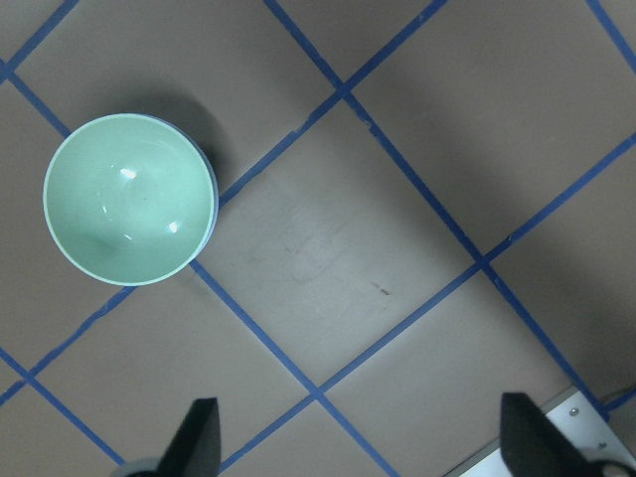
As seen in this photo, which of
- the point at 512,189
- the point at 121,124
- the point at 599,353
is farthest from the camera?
the point at 599,353

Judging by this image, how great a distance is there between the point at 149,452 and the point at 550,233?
0.531 m

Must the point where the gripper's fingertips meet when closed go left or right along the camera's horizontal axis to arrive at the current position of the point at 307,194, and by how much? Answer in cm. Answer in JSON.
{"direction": "left", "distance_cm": 2.6}

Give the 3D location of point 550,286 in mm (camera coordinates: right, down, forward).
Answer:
(257, 52, 515)

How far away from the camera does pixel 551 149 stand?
48.3cm

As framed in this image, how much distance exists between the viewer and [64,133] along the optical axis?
1.559ft

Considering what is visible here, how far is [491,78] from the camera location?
18.36 inches

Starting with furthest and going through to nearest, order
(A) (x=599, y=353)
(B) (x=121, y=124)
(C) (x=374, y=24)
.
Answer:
(A) (x=599, y=353)
(C) (x=374, y=24)
(B) (x=121, y=124)

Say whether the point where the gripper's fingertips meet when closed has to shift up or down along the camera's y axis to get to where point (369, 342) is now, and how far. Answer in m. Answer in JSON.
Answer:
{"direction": "down", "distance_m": 0.059}

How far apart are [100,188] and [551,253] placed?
0.480 meters

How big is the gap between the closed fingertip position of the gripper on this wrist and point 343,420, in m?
0.421

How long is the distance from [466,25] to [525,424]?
0.430 metres

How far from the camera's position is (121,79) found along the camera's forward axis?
463mm

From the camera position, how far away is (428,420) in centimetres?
55.0

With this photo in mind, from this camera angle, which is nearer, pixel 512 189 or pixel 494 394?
pixel 512 189

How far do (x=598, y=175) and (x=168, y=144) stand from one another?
44.8 cm

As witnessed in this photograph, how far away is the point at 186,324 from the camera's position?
1.710 feet

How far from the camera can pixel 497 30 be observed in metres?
0.457

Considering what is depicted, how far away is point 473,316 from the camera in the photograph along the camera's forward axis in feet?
1.714

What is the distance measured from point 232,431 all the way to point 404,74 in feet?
1.473

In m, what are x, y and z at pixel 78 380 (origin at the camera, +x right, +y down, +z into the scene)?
(-0.282, 0.162, 0.534)

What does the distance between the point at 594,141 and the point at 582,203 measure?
0.214 ft

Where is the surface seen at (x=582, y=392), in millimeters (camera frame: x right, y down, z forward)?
(309, 179, 542)

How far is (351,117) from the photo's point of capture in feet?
1.554

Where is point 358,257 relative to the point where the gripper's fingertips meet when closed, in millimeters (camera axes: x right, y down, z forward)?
(29, -38, 346)

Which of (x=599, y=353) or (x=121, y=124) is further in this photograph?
(x=599, y=353)

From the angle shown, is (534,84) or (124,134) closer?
(124,134)
